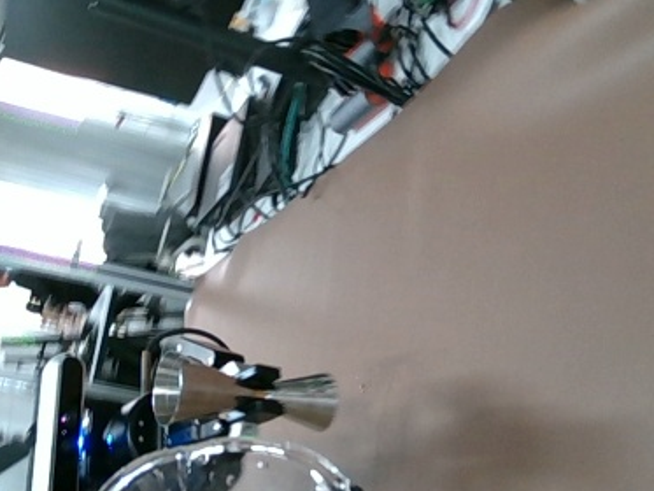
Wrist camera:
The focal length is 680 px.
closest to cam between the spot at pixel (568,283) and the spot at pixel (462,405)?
The spot at pixel (568,283).
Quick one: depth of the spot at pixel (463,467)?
18 inches.
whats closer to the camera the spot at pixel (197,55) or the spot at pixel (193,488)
The spot at pixel (193,488).
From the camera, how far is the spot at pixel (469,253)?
20 inches.
